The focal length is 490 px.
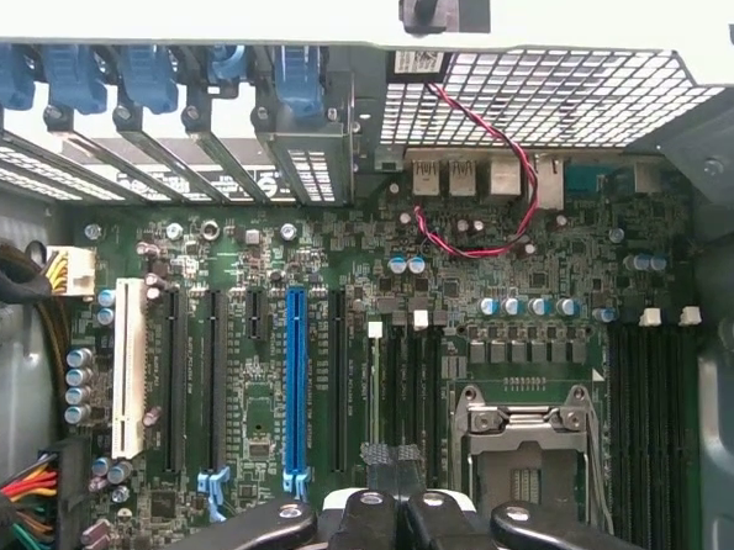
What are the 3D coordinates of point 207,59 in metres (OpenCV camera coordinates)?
(-0.044, -0.060, 0.135)

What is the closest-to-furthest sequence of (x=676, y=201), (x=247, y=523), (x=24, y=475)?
(x=247, y=523) < (x=24, y=475) < (x=676, y=201)

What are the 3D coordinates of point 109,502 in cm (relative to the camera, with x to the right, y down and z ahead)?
(-12.9, 11.4, 24.0)

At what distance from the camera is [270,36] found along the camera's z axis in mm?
102

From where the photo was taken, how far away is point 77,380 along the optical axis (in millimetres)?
235

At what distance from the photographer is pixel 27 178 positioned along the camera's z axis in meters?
0.194

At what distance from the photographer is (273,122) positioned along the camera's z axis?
0.143 meters

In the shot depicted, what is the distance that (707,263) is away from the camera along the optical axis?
0.801 ft

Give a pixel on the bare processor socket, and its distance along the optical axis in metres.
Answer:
(523, 451), 0.243 metres

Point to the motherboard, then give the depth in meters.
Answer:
(269, 469), 0.243 meters

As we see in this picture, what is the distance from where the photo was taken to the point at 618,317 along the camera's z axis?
0.811ft

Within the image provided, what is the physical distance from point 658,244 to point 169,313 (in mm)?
253

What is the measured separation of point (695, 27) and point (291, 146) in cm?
11.2

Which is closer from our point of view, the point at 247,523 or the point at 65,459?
the point at 247,523

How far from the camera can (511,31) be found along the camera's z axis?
103 millimetres

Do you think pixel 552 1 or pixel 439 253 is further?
pixel 439 253

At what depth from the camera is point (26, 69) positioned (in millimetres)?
135

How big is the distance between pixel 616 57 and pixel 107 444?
0.876 feet

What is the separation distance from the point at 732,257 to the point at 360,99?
19.4cm
